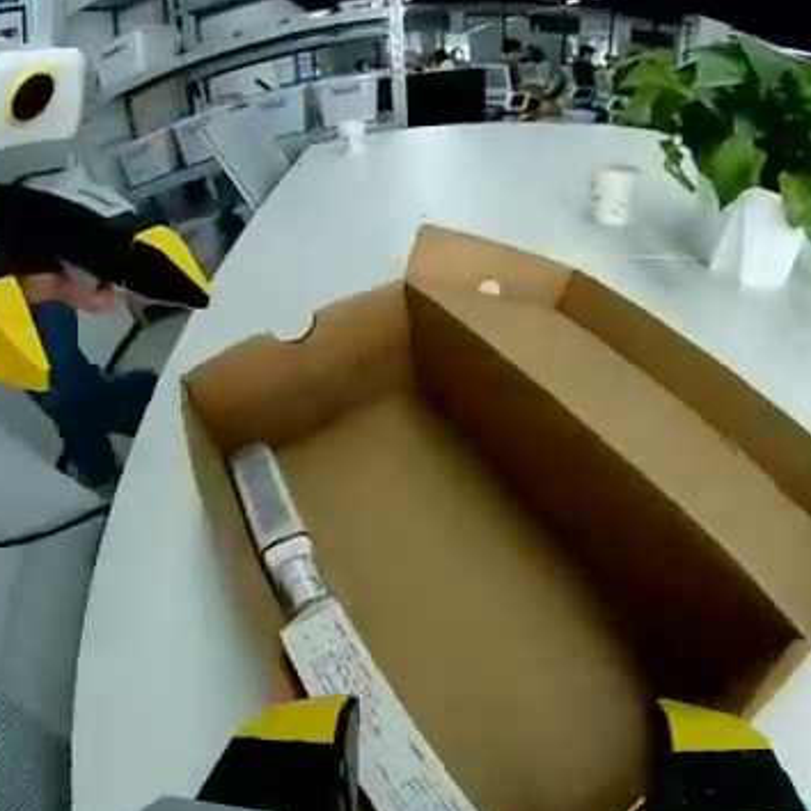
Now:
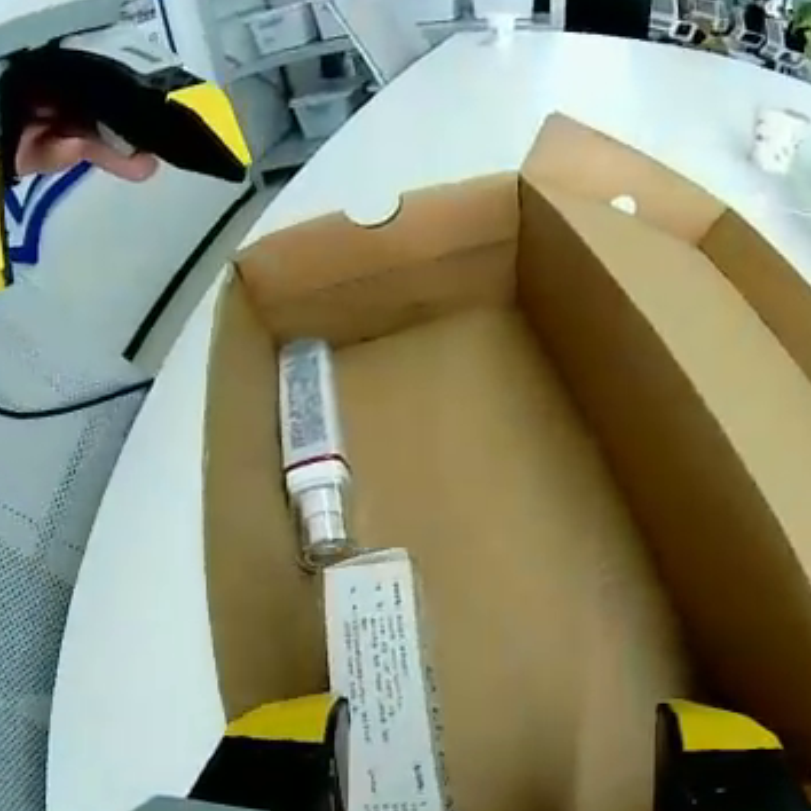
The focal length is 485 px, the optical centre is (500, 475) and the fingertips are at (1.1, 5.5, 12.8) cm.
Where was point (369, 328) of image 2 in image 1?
[300, 428]
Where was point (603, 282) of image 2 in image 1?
[490, 356]
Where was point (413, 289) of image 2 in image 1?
[333, 389]
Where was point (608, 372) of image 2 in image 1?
[508, 424]
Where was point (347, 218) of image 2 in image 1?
[273, 338]
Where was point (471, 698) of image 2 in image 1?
[438, 709]
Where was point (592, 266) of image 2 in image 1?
[477, 345]
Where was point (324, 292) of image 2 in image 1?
[261, 402]
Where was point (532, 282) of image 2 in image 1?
[428, 367]
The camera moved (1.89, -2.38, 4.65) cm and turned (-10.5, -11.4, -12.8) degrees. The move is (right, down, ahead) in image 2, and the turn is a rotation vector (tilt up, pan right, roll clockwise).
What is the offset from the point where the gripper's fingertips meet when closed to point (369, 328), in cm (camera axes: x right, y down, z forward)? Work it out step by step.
In image 1: (300, 428)
Lens distortion: too large to triangulate
Depth ≈ 26.1 cm
Right of the camera ≈ -7.4 cm
Down from the camera ≈ -8.4 cm
From the fingertips = (right, down, depth) - fingertips = (-7.4, -8.4, 26.1) - (1.1, 5.5, 12.8) = (-8.5, -13.9, 13.3) cm
Between the fingers? no
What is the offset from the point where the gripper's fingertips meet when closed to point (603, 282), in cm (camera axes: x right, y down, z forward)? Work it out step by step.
In image 1: (490, 356)
Lens distortion: too large to triangulate
Depth ≈ 17.8 cm
Right of the camera ≈ 4.1 cm
Down from the camera ≈ -7.6 cm
From the fingertips = (right, down, depth) - fingertips = (4.1, -7.6, 17.8) - (1.1, 5.5, 12.8) = (3.0, -13.1, 5.0) cm
Between the fingers? no
